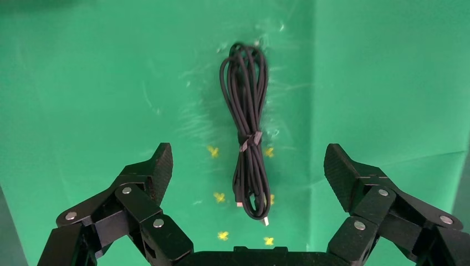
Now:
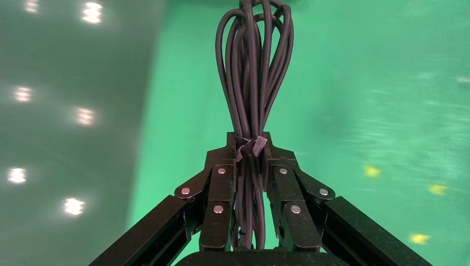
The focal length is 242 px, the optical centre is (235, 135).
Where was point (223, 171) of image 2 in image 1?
on the gripper
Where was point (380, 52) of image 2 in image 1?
[177, 34]
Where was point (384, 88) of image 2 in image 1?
[194, 71]
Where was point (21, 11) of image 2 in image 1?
out of view
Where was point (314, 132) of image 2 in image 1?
[149, 132]
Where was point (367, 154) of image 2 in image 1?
[202, 141]
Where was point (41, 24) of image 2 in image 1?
out of view
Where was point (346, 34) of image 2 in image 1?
[139, 21]
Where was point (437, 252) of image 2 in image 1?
[287, 212]
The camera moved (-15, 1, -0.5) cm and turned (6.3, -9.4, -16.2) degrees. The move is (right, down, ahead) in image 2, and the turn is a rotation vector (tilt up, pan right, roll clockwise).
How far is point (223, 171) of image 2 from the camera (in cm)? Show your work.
Same point in image 1: it moves with the camera, so can't triangulate
Depth ≈ 12.1 cm
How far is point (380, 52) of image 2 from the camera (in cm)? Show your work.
Same point in image 1: (177, 34)
Lens distortion: small
Without the rotation = (177, 34) rotated by (-6.3, 9.4, 16.2) degrees = (244, 59)
Disparity in x = 244 - 380 = -136 px
Pixels from centre = 244 - 235 = 9 px
Depth = (focal length × move right - pixels from centre × move ahead) / disparity = (242 × (-15) - 9 × (-0.5)) / (-136) = (-3630 - (-4.5)) / (-136) = -3625.5 / (-136) = 26.7 cm
